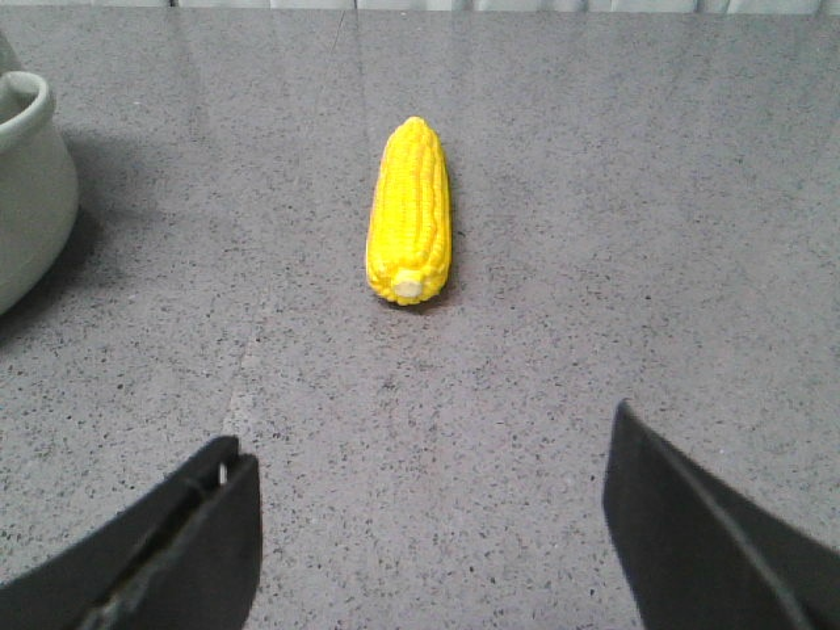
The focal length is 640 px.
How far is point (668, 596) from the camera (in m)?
0.091
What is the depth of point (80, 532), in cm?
29.8
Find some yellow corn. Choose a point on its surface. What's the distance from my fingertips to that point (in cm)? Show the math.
Where the fingertips would meet: at (432, 477), depth: about 11.7 cm
Yellow corn: at (410, 235), depth: about 36.9 cm
Ahead = object depth - fingertip depth = 36.9 - 11.7 = 25.2 cm
Right of the fingertips: about -0.6 cm
Down from the fingertips: about -6.9 cm
Distance = sqrt(ahead^2 + right^2 + down^2) = sqrt(25.2^2 + (-0.6)^2 + (-6.9)^2) = 26.1 cm
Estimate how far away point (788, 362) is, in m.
0.362
